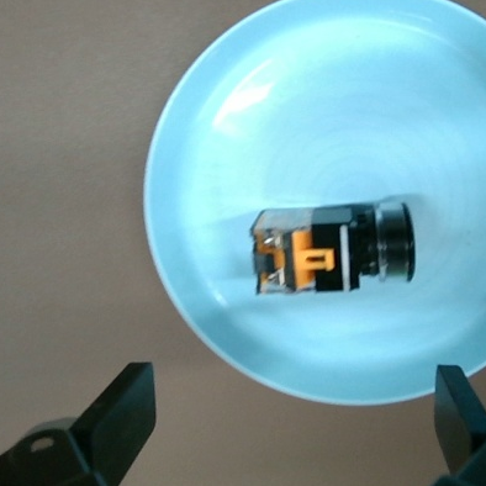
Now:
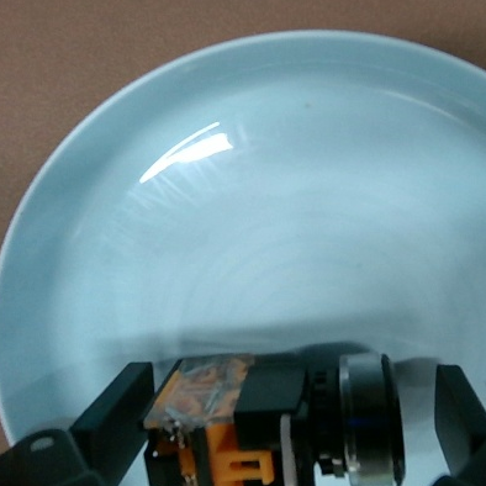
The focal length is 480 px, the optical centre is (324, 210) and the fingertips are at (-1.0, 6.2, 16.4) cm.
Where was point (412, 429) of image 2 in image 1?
[419, 253]
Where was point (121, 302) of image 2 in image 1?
[224, 168]
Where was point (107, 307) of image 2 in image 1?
[215, 172]
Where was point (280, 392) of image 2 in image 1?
[339, 214]
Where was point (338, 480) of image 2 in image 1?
[372, 277]
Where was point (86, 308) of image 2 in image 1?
[201, 172]
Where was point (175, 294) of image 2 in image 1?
[261, 164]
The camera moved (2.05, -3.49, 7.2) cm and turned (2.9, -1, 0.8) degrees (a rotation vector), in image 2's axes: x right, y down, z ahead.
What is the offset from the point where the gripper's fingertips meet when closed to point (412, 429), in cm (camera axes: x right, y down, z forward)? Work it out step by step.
Same point in image 1: (419, 253)
Lens distortion: small
With the camera's turn undone = (419, 253) rotated by (-2.9, 1, -0.8) degrees = (429, 276)
Shift in y = 276 - 429 = -153 px
Pixels from centre = 276 - 210 = 66 px
Depth = (focal length * move down - pixels from centre * move ahead) / shift = (480 * (-3.49) - 66 * 7.2) / (-153) = (-1675.2 - 475.2) / (-153) = -2150.4 / (-153) = 14.1 cm
Right of the camera = (x - centre x) * depth / focal length = (412 - 324) * 14.1 / 480 = 2.6 cm
Down from the camera = (y - centre y) * depth / focal length = (429 - 210) * 14.1 / 480 = 6.4 cm
Offset = (right, down, depth) - fingertips = (2.6, 6.4, 14.1) - (-1.0, 6.2, 16.4) = (3.6, 0.2, -2.3) cm
Would closing now pinch that exact spot? maybe
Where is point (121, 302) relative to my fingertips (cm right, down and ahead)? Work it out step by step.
Same point in image 1: (224, 168)
Lens distortion: small
With the camera's turn undone = (224, 168) rotated by (-2.9, 1, -0.8) degrees = (233, 194)
Shift in x = 233 - 121 = 112 px
Pixels from centre = 233 - 324 = -91 px
Depth = (focal length * move right - pixels from centre * move ahead) / shift = (480 * 2.05 - (-91) * 7.2) / 112 = (984 - (-655.2)) / 112 = 1639.2 / 112 = 14.6 cm
Right of the camera = (x - centre x) * depth / focal length = (121 - 324) * 14.6 / 480 = -6.2 cm
Down from the camera = (y - centre y) * depth / focal length = (302 - 210) * 14.6 / 480 = 2.8 cm
Offset = (right, down, depth) - fingertips = (-6.2, 2.8, 14.6) - (-1.0, 6.2, 16.4) = (-5.2, -3.4, -1.8) cm
Would closing now pinch that exact spot? no
